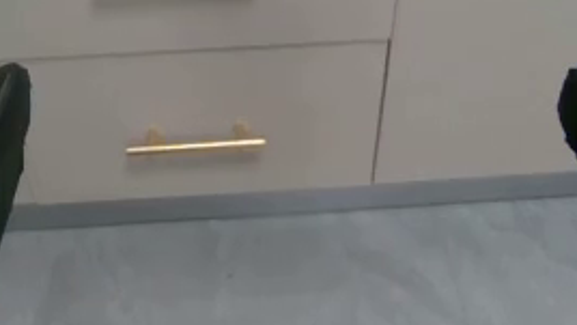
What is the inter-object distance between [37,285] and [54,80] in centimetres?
26.5

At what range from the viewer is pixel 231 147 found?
823mm

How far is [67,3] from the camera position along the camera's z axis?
0.657 metres

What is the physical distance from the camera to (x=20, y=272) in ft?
2.793

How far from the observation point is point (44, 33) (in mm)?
680

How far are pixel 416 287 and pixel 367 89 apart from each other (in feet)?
0.820

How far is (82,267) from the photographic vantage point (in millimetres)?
859

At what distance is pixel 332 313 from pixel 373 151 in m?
0.199

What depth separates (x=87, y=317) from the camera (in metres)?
0.819

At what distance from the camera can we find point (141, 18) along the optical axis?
681 millimetres

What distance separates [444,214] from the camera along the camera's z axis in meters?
0.933

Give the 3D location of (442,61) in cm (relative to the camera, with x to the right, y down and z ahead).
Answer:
(16.7, -11.2, 77.4)

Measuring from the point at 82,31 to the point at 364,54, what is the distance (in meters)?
0.295

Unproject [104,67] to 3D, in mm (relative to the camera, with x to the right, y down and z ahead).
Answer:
(-194, -100, 723)

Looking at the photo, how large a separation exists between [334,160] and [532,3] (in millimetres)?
296

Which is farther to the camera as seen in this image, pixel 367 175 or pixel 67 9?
pixel 367 175

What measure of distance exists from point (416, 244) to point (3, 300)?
0.507 m

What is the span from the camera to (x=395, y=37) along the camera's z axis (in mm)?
739

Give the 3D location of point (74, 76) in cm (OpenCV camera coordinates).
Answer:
(-22.8, -9.2, 72.8)
